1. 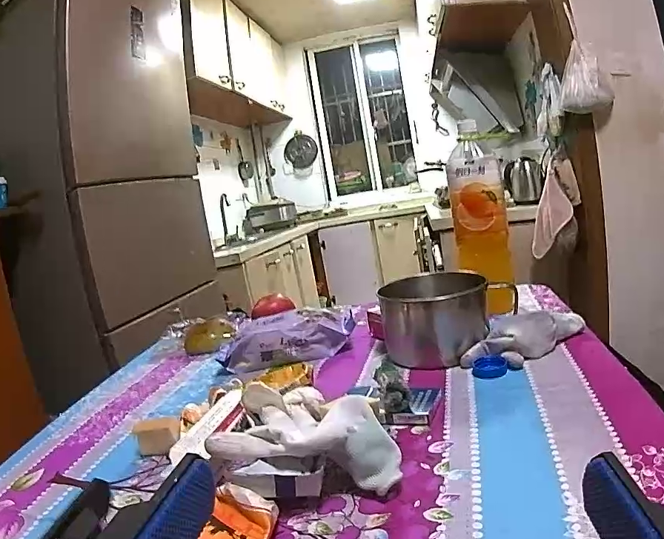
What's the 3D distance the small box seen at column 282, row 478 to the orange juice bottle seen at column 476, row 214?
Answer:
They're about 0.488 m apart.
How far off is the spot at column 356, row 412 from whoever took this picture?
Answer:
It's roughly 0.331 m from the lens.
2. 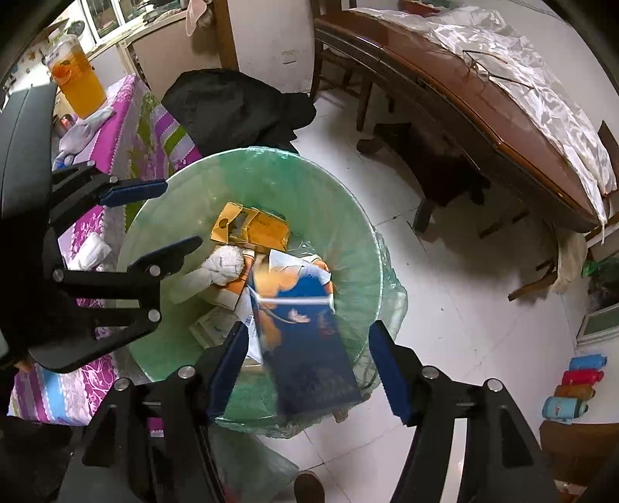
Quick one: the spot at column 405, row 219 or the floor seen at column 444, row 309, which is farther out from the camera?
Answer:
The spot at column 405, row 219 is further.
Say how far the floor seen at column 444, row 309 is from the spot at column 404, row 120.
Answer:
It's about 1.207 m.
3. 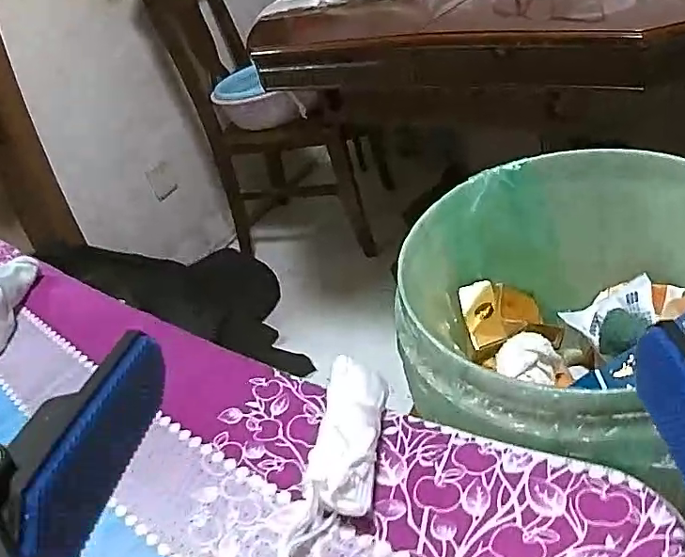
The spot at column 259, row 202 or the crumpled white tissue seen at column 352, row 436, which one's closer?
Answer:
The crumpled white tissue seen at column 352, row 436 is closest.
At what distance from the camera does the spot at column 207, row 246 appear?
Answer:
About 1.869 m.
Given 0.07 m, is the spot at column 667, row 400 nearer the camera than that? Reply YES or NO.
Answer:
NO
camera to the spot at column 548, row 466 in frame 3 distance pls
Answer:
Around 0.226 m.
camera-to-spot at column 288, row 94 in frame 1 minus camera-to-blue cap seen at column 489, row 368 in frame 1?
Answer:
The spot at column 288, row 94 in frame 1 is farther by 3.156 m.
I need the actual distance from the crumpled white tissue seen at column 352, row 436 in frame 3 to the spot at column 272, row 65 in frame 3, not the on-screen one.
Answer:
I get 0.765 m.
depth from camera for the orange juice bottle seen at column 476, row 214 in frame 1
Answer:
0.649 m or so.
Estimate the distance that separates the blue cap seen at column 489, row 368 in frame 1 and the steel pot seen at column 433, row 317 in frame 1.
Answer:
roughly 0.087 m
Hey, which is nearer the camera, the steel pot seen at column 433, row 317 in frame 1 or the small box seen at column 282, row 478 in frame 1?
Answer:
I'd say the small box.
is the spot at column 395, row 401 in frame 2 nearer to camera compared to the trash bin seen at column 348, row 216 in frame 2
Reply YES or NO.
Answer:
YES
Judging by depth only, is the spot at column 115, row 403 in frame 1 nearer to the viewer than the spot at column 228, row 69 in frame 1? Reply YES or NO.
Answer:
YES
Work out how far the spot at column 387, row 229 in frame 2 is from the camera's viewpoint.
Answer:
About 1.010 m from the camera.
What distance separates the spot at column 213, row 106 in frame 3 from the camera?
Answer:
It's roughly 1.547 m from the lens.
